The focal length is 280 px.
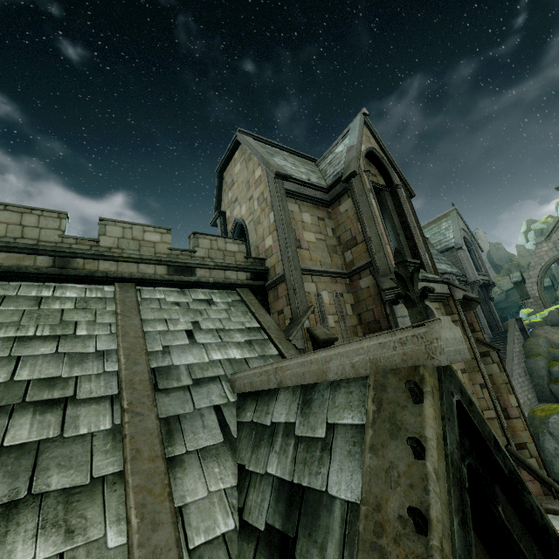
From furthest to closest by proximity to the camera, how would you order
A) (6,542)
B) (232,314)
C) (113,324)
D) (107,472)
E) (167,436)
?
(232,314) > (113,324) > (167,436) > (107,472) > (6,542)

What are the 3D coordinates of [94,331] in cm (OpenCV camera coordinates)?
(-446, 125, 675)

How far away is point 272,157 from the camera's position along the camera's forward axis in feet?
43.5

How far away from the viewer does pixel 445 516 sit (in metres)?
2.14

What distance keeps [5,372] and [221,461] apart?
429 cm

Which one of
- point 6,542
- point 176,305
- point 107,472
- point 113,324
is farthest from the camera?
point 176,305

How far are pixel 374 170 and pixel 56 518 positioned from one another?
1544 centimetres

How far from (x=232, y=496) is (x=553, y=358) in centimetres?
3118

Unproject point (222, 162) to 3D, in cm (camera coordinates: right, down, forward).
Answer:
(-331, -674, 1616)

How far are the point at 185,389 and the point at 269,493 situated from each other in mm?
2937

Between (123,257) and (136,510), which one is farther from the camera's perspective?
(123,257)

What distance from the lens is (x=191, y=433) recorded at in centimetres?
520

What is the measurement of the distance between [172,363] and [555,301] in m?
52.5

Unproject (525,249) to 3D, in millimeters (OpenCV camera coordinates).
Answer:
(44837, -5495, 50969)

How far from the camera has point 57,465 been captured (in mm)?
4117

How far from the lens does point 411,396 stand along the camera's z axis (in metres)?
2.70

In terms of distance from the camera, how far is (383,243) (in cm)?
1062

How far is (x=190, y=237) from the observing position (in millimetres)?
10891

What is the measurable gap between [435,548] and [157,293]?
8814 mm

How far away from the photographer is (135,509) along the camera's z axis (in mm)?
3832

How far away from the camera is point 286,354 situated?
8102 millimetres

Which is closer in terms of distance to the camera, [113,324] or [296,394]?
[296,394]

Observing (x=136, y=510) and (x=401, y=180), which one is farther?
(x=401, y=180)
